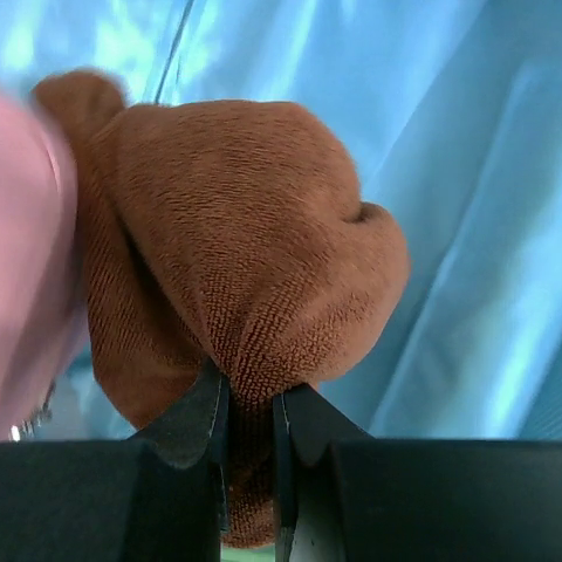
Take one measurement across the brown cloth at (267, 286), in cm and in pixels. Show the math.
Physical size ≈ 9.2 cm
Edge pixels: (89, 325), (407, 256)
Apparent size = sqrt((407 - 89)^2 + (325 - 256)^2) = 325 px
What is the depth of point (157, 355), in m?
0.13
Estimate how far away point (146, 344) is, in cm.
13.0
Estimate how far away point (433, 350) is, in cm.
26.8
